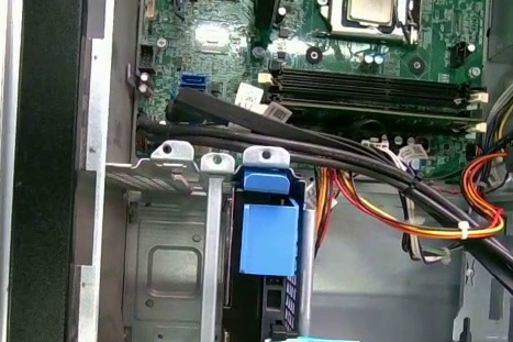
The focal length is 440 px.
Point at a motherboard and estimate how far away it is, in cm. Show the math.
Position in the image: (365, 45)
Edge pixels: (139, 60), (481, 67)
Apparent size = √((481 - 139)² + (67 - 60)²) = 342 px
Physical size ≈ 24.2 cm
Depth = focal length · physical size / apparent size = 440 · 24.2 / 342 = 31.1 cm
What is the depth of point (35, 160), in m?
0.137
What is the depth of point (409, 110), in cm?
30.2
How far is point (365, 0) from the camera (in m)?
0.298
